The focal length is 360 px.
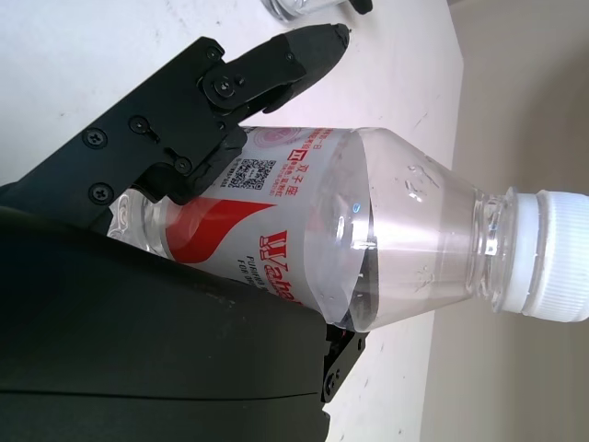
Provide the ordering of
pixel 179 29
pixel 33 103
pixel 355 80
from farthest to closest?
pixel 355 80 → pixel 179 29 → pixel 33 103

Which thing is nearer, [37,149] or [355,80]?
[37,149]

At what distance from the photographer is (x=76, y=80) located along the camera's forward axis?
6.56 inches

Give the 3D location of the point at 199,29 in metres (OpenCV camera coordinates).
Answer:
(-0.065, -0.121, 0.226)

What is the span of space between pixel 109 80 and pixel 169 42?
4.9 cm

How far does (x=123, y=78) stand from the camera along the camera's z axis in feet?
0.608

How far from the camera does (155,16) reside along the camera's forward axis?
201 mm

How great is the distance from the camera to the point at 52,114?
0.159 metres

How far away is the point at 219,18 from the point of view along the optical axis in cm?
24.0

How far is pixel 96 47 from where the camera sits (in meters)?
0.174

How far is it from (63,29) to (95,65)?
18 mm

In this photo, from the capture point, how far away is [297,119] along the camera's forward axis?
317 mm

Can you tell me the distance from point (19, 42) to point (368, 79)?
37.2cm

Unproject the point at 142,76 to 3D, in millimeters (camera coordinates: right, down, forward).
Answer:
(-86, -78, 193)

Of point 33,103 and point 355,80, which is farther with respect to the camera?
point 355,80

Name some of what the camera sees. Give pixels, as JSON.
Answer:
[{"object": "white cap", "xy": [551, 268]}]

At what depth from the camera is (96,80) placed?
174 millimetres

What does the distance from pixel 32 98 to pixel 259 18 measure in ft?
0.586
